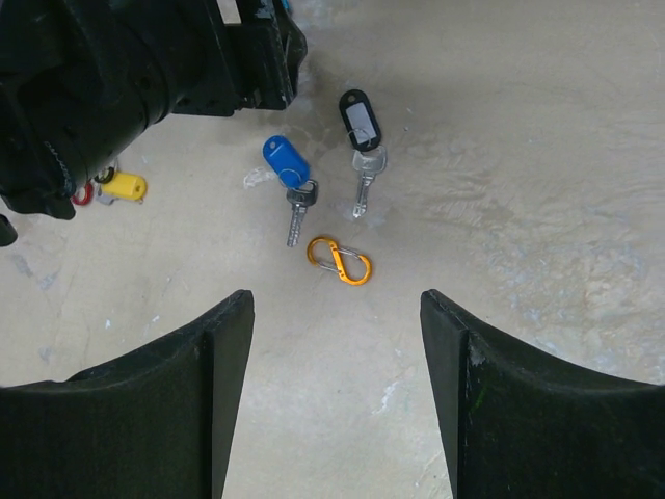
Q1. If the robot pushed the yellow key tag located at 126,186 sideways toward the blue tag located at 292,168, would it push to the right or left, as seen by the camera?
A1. Right

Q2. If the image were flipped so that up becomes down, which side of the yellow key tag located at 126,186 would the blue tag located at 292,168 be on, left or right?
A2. Right

